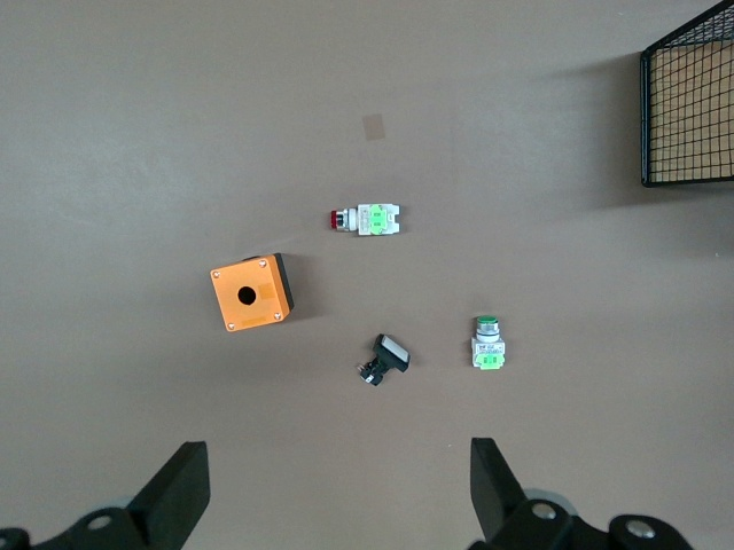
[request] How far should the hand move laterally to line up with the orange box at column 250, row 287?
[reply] With respect to the gripper tips, the lateral displacement of the orange box is 129 millimeters to the left.
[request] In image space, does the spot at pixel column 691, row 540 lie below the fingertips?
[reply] Yes.
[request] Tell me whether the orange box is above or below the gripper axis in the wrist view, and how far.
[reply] Viewed through the wrist-mounted camera, the orange box is displaced vertically from the gripper's boresight by 23 millimeters up.
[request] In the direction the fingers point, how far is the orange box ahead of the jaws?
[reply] Moving straight along its axis, the tool tip reaches the level of the orange box after 353 millimeters.
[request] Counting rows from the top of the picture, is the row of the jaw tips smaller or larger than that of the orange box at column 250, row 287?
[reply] The row number is larger for the jaw tips.
